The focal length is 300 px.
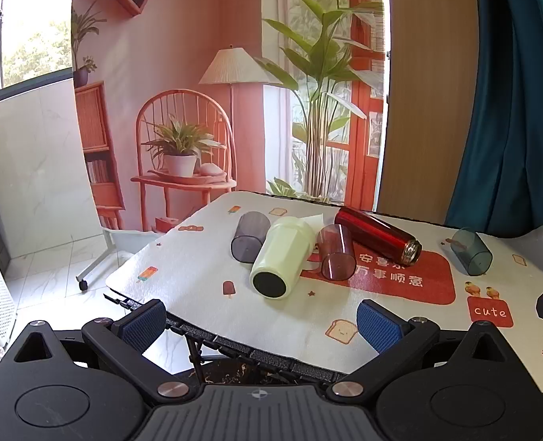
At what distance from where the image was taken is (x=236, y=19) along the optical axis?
31.26 inches

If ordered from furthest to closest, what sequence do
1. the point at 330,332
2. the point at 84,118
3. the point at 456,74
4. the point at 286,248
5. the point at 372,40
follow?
the point at 84,118 → the point at 372,40 → the point at 456,74 → the point at 286,248 → the point at 330,332

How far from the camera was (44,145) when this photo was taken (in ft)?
4.20

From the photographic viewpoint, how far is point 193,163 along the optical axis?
1.07 meters

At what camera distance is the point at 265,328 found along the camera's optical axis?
41.7cm

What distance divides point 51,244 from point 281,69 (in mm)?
1680

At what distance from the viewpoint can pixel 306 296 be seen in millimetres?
483

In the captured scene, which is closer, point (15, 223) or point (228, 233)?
point (228, 233)

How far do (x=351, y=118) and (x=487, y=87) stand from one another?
0.46 m

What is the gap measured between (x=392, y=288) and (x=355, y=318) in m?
0.11

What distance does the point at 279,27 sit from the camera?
78.9 cm

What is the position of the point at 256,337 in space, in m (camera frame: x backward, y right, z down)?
(-0.402, -0.021, 0.167)

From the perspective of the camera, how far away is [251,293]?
0.49m

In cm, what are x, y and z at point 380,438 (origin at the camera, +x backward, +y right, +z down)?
(-4.2, 2.1, 4.1)

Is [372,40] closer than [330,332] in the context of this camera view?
No

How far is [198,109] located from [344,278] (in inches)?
30.43

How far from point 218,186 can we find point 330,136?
444mm

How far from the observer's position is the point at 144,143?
106.5 centimetres

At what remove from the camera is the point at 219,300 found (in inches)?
18.52

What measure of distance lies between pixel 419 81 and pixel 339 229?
52.5 cm

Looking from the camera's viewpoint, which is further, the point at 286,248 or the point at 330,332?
the point at 286,248

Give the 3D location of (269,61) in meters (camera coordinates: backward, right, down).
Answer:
(-0.848, -0.003, -0.505)

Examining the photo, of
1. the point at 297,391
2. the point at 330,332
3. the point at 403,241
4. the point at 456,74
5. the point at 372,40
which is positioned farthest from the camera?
the point at 372,40
